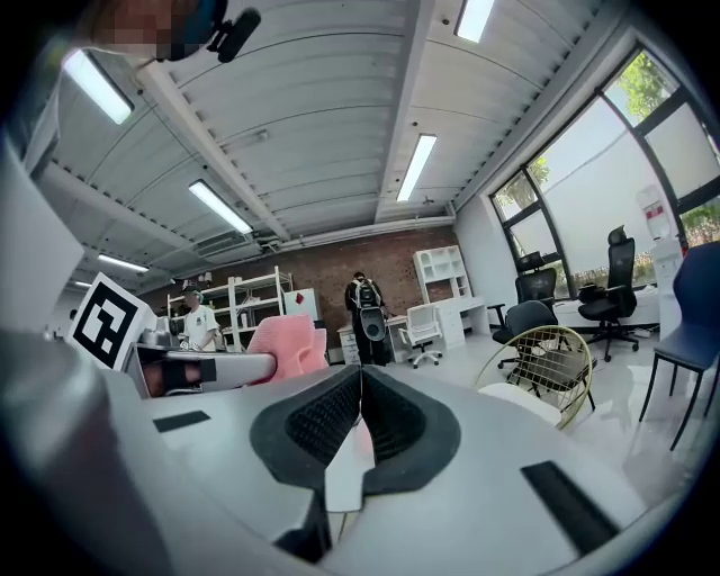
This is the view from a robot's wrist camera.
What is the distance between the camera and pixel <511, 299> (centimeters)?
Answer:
237.1 cm
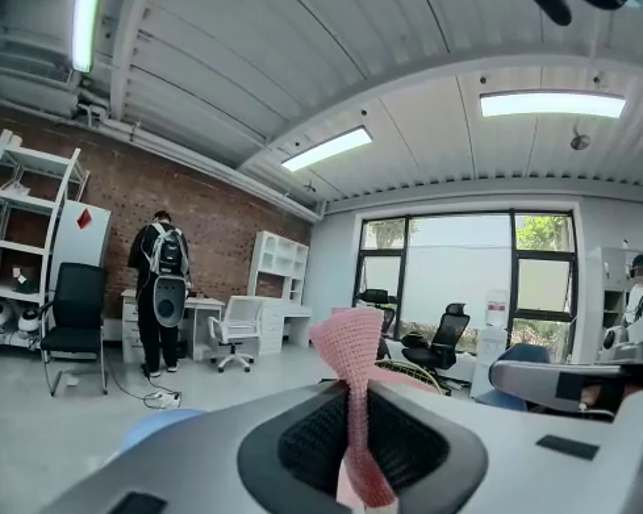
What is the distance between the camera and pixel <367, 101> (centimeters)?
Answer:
149.2 cm
